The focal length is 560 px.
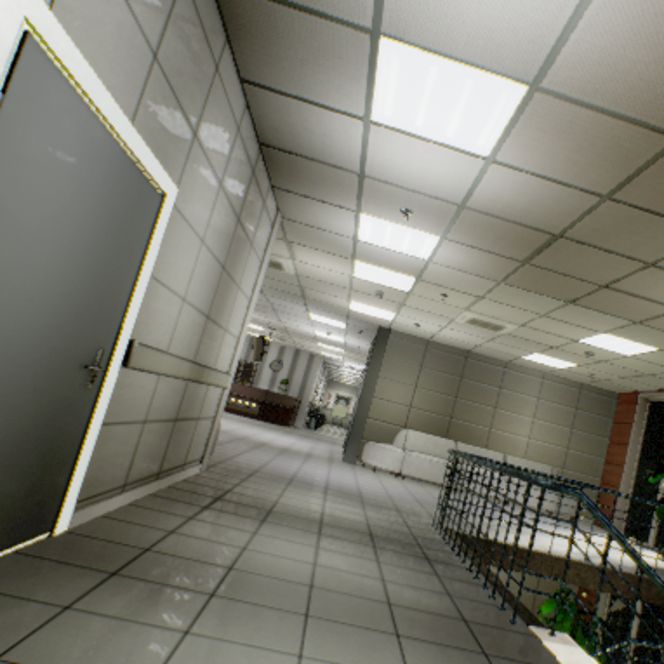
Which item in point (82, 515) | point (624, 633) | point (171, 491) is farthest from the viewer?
point (624, 633)

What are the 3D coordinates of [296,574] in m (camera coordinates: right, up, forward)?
(-0.21, -1.58, 3.60)

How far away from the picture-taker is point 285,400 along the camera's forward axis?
2189 centimetres

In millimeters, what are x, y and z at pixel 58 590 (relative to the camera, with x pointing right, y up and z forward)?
(-1195, -1163, 2652)

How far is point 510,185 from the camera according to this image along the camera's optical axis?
15.1ft

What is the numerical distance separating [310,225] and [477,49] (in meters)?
4.28

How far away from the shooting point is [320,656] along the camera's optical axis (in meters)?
2.47

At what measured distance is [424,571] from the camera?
4407mm

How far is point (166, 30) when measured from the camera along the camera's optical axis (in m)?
3.15

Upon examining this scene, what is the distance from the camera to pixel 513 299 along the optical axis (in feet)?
25.7

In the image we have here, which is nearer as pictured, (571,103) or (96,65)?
(96,65)

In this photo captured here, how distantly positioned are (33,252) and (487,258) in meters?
5.06

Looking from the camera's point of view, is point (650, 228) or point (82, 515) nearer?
point (82, 515)

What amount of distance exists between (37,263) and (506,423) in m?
11.9

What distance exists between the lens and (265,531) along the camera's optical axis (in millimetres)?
4580

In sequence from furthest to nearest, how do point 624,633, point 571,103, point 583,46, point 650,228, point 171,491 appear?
point 624,633 > point 171,491 > point 650,228 > point 571,103 > point 583,46

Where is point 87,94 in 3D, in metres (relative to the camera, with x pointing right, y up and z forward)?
(-0.99, 0.99, 2.58)

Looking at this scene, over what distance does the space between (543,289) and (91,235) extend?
5.64 metres

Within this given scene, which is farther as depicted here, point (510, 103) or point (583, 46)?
point (510, 103)

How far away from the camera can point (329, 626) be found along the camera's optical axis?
9.30 ft

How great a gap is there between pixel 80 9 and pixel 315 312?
37.8ft

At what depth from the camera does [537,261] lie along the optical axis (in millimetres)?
6092

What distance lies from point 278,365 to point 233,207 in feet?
65.9
